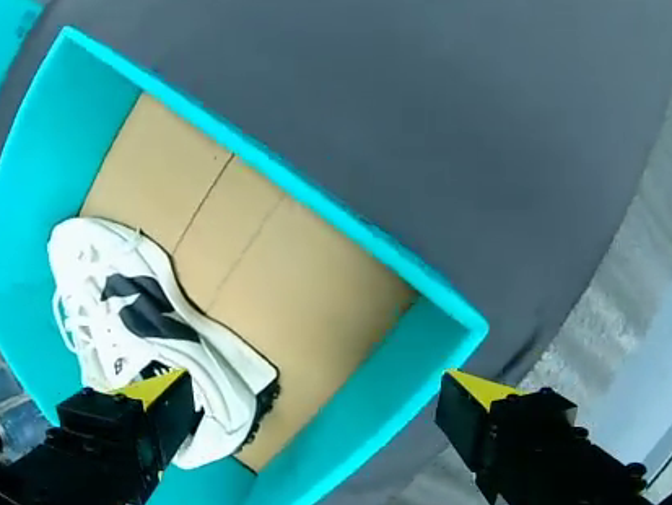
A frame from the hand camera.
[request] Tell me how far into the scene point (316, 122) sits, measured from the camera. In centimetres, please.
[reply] Looks like 28.9 cm.
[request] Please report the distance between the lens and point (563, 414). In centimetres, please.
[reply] Maybe 6.5 cm.
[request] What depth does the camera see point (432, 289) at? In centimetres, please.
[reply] The camera is 15.2 cm from point (432, 289).
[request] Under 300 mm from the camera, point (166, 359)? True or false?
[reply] true
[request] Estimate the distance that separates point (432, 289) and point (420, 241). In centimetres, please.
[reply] ~14.0 cm
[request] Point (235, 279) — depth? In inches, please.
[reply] 12.0 in from the camera.
